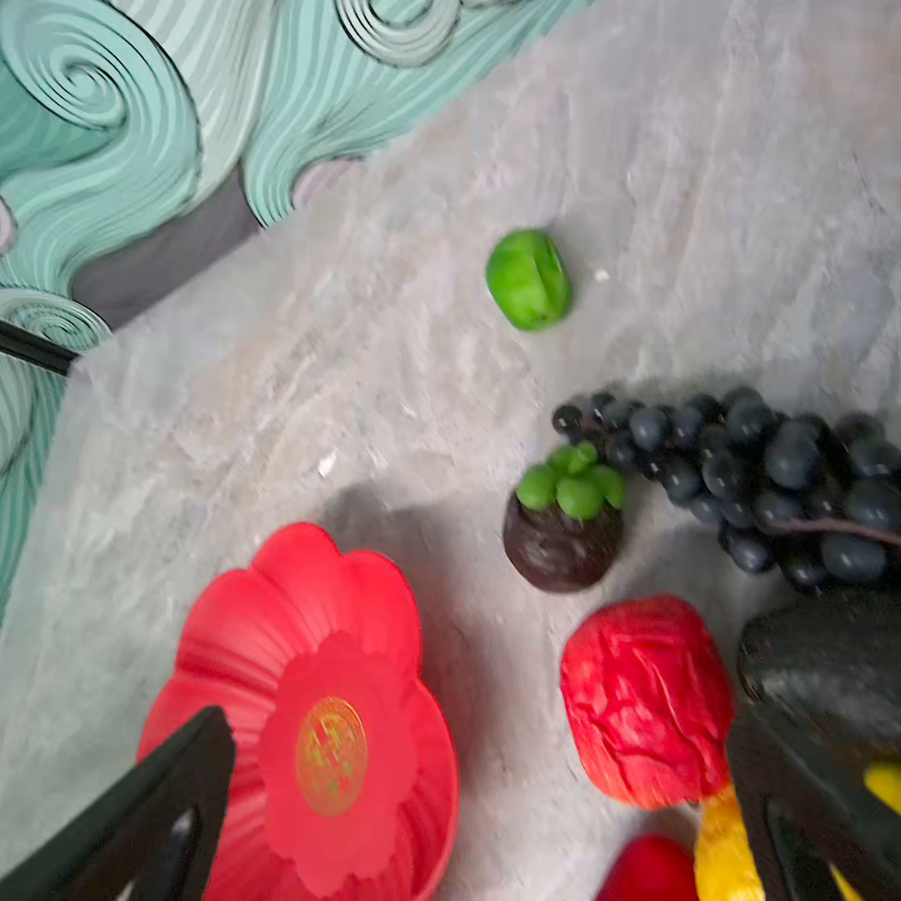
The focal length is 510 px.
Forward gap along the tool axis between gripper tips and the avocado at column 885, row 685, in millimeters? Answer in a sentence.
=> The forward offset of the avocado at column 885, row 685 from the gripper's fingertips along the approach axis is 47 millimeters.
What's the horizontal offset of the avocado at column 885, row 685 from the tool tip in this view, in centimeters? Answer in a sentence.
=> To line the gripper up with the avocado at column 885, row 685, it needs to move 12.8 centimeters to the right.
